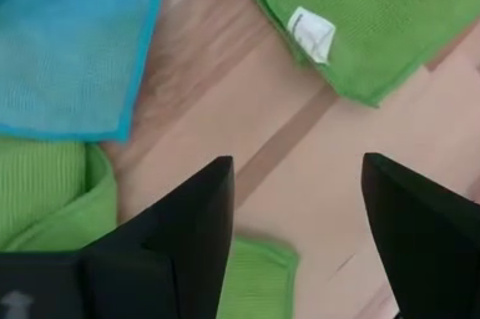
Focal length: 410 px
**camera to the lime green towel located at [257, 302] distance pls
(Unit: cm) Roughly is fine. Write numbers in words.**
Twenty-three centimetres.

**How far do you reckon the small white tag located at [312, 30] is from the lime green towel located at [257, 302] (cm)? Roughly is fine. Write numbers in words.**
Fifteen centimetres.

